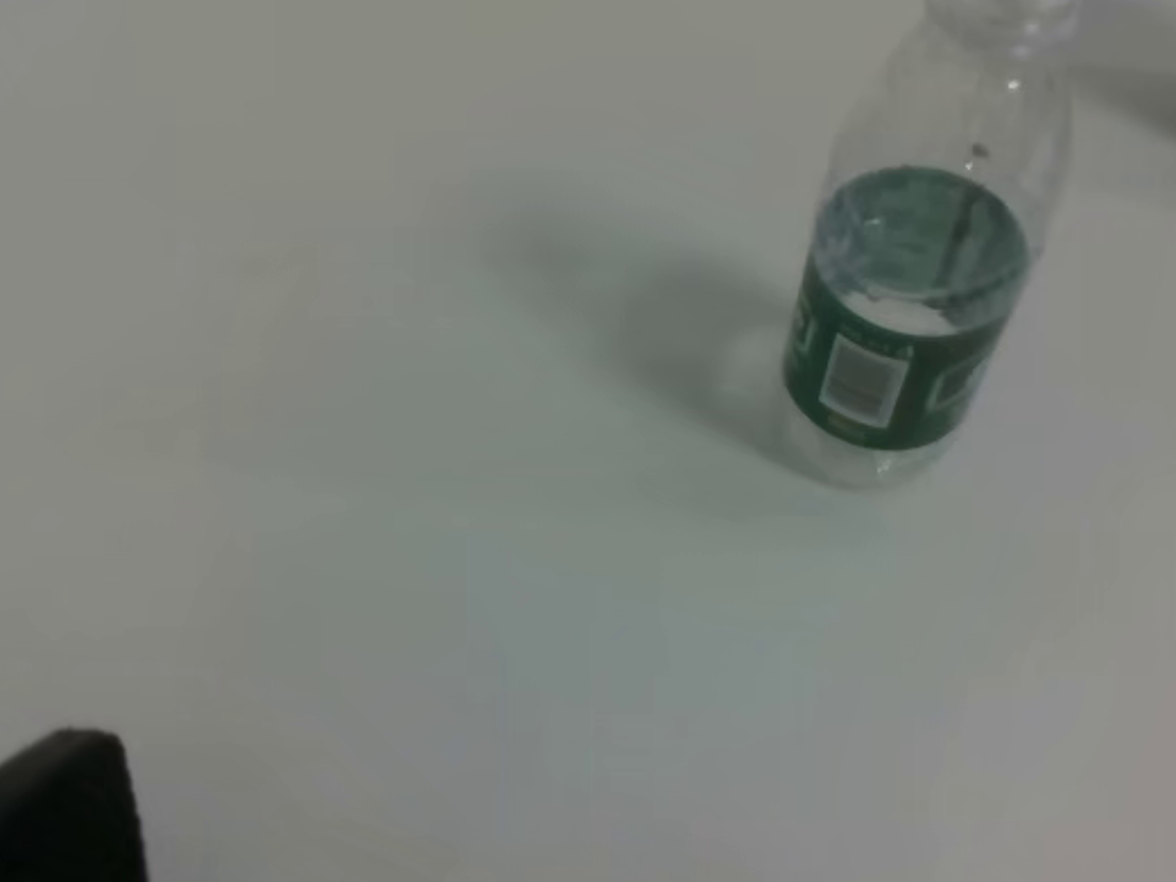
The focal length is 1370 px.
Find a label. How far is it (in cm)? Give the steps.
Pixel: (919, 252)
Opposite edges: (809, 268), (994, 347)
Size in the image = sqrt((994 - 809)**2 + (347 - 268)**2) = 201 px
Real size ~ 5.4 cm
Depth = focal length * real size / size in the image = 1370 * 5.4 / 201 = 36.8 cm
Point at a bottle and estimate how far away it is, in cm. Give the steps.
Pixel: (950, 166)
Opposite edges: (827, 182), (1041, 240)
Size in the image = sqrt((1041 - 827)**2 + (240 - 182)**2) = 222 px
Real size ~ 5.5 cm
Depth = focal length * real size / size in the image = 1370 * 5.5 / 222 = 33.9 cm
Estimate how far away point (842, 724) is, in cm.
36.1
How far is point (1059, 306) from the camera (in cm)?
46.4
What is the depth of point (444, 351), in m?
0.44
